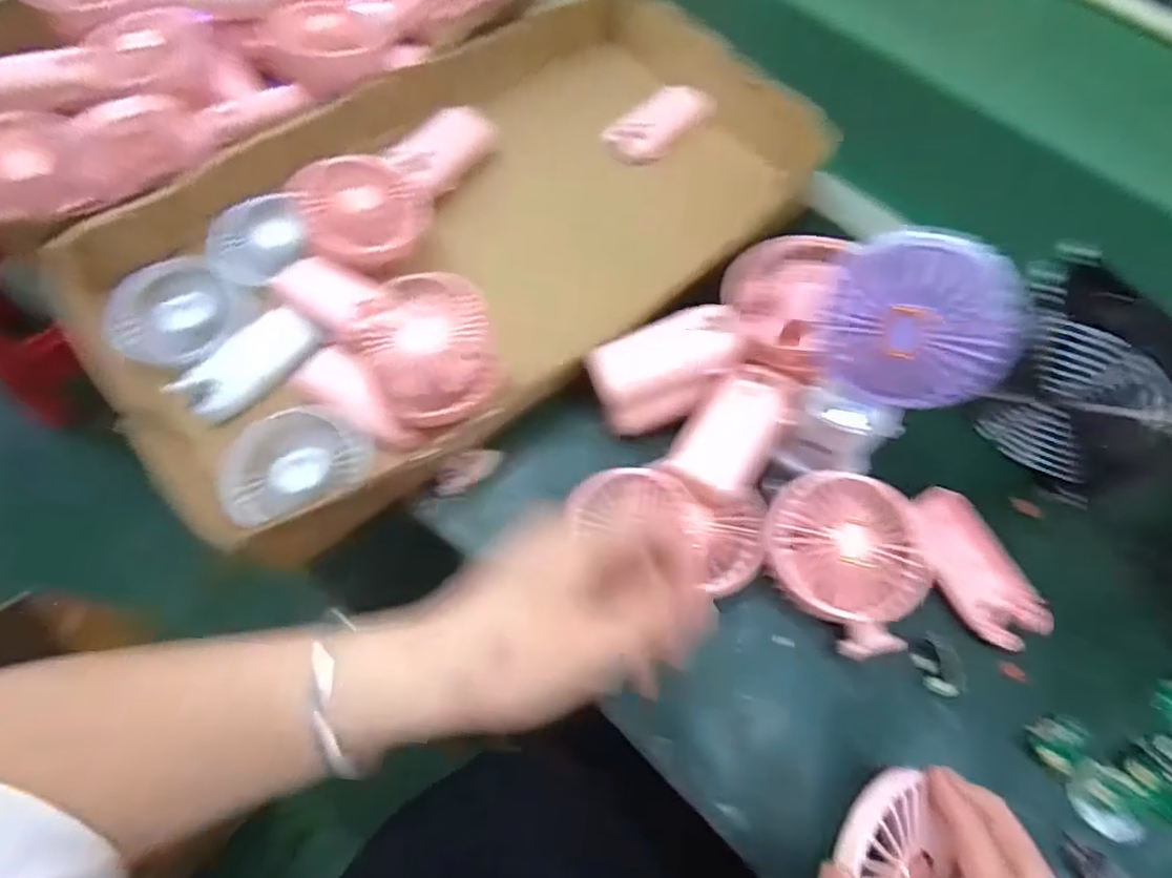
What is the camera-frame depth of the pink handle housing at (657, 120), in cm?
55.6
